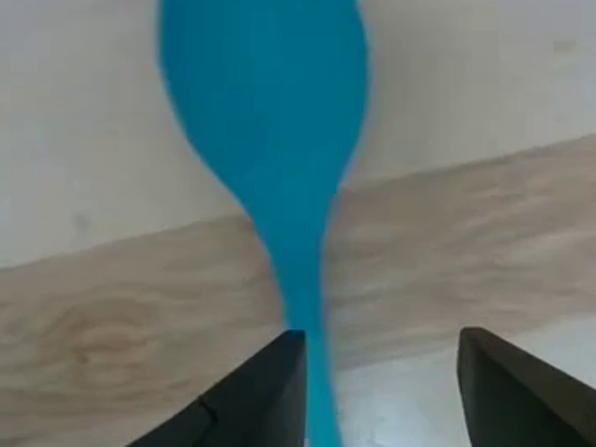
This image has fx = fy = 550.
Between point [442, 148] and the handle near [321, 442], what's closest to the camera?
point [442, 148]
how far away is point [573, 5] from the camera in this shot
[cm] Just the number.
10.4
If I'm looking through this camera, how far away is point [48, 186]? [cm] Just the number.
11.8
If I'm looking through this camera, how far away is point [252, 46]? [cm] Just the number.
10.6
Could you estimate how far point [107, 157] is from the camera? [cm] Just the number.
11.6
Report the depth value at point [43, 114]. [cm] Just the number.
11.2
